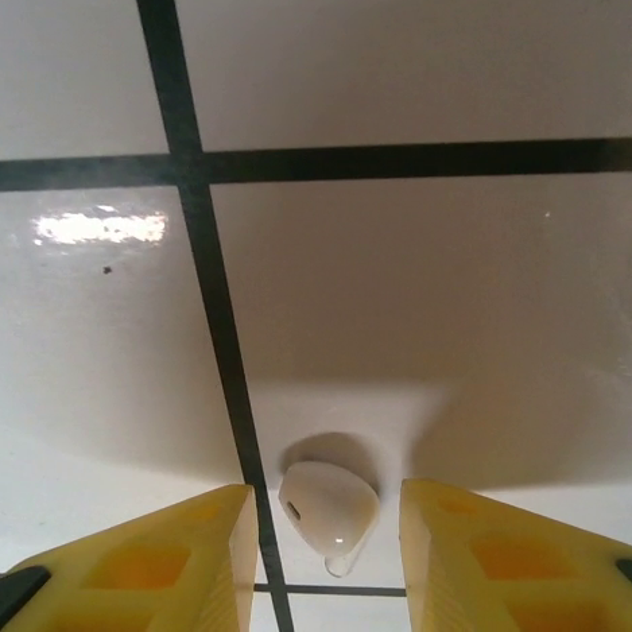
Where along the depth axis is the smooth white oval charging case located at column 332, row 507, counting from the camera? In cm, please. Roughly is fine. 9 centimeters.
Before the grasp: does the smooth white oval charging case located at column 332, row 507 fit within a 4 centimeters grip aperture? Yes.
